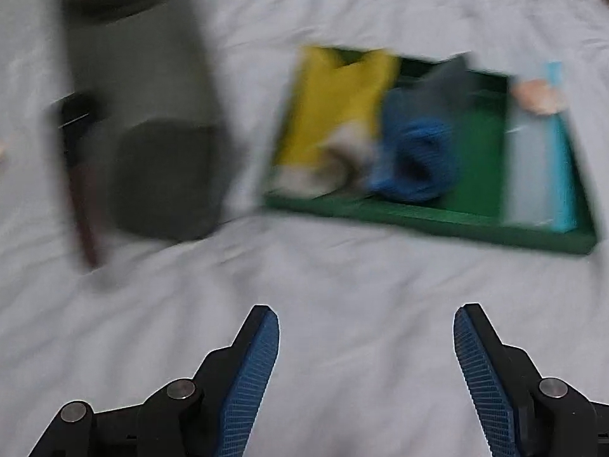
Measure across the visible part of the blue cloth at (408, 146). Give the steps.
Physical span: about 6.6 cm
Edge pixels: (381, 141), (456, 155)
Span in pixels = sqrt((456 - 381)^2 + (155 - 141)^2) = 76 px
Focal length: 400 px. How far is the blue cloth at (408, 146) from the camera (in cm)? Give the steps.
Depth = focal length * physical span / span in pixels = 400 * 6.6 / 76 = 34.7 cm
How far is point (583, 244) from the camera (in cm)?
32.3
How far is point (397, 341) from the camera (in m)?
0.273
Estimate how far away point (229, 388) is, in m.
0.079
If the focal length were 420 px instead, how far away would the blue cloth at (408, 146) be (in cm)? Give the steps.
Depth = focal length * physical span / span in pixels = 420 * 6.6 / 76 = 36.5 cm
